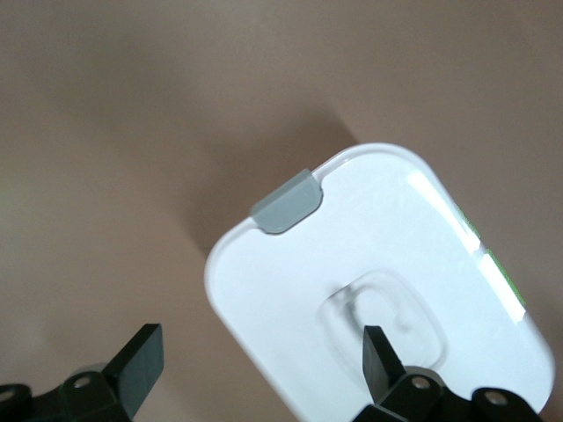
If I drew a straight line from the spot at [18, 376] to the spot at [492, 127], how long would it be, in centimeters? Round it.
77cm
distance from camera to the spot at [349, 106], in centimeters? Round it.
43cm
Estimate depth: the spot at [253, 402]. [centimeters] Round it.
51cm
